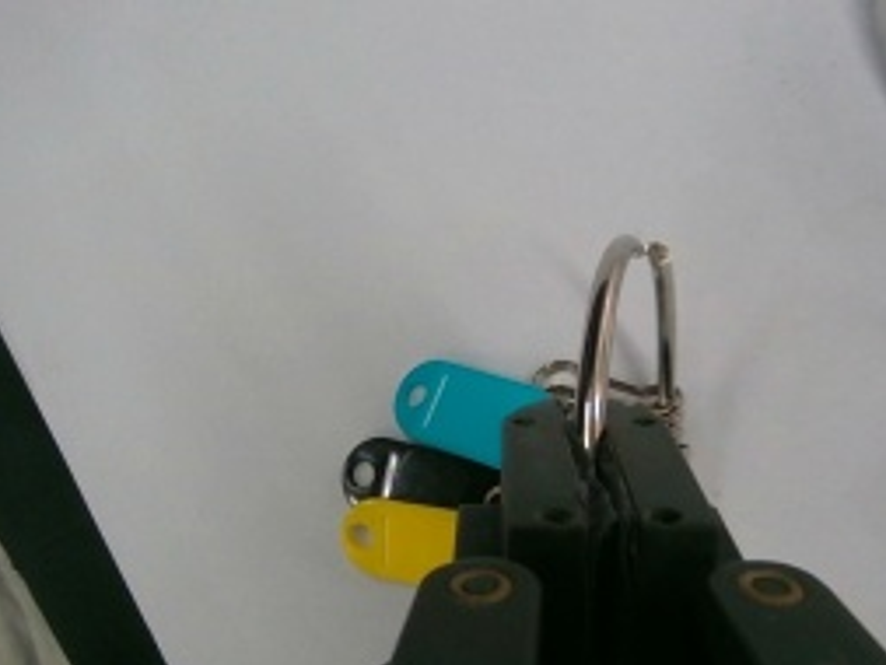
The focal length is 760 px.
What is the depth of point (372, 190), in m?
0.210
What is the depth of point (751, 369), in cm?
18.5
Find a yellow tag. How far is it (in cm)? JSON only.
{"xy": [397, 533], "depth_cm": 19.5}
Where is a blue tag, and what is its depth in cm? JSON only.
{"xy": [457, 400], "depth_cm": 19.1}
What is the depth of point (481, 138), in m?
0.204
